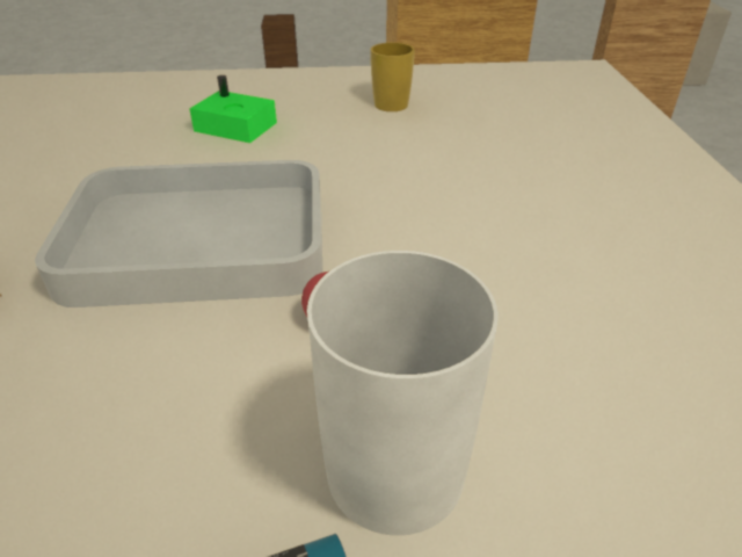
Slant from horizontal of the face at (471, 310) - 90°
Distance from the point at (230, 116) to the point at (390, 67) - 18.8 cm
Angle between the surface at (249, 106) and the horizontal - 0°
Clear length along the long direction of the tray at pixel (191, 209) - 19.5 cm
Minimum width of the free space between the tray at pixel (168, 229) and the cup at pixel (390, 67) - 19.7 cm
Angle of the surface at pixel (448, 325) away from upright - 0°
